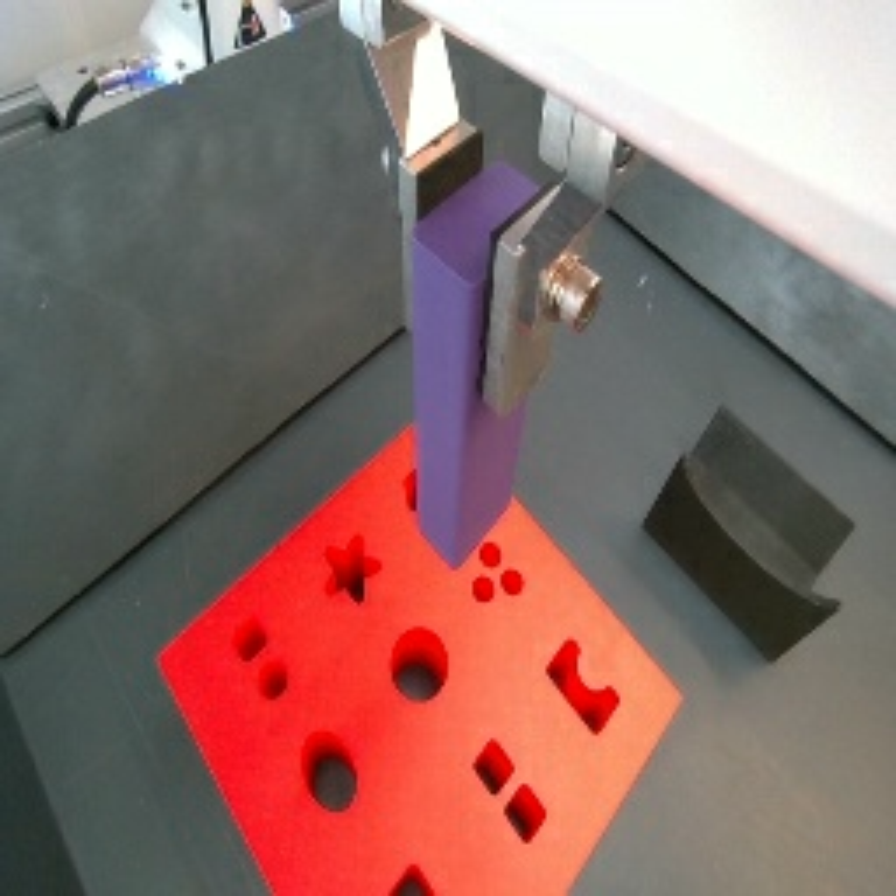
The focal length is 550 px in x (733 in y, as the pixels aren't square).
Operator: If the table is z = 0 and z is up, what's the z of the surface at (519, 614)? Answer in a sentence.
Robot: Relative to the table, the height of the surface at (519, 614) is 49 mm.
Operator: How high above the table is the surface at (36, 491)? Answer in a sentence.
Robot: Relative to the table, the height of the surface at (36, 491) is 50 mm.
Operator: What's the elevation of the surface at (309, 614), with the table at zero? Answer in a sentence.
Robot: The surface at (309, 614) is 50 mm above the table.
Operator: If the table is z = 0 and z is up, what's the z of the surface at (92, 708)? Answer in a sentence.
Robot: The surface at (92, 708) is 0 mm above the table.
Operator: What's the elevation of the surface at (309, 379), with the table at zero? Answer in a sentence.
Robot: Relative to the table, the height of the surface at (309, 379) is 16 mm.
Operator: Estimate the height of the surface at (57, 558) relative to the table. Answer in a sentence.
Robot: The surface at (57, 558) is 22 mm above the table.
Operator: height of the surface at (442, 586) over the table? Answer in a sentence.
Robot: Relative to the table, the height of the surface at (442, 586) is 50 mm.
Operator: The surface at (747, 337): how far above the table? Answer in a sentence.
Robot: The surface at (747, 337) is 0 mm above the table.
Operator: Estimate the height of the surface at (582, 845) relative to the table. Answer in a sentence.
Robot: Relative to the table, the height of the surface at (582, 845) is 49 mm.
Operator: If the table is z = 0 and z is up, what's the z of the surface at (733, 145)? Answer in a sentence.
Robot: Relative to the table, the height of the surface at (733, 145) is 348 mm.
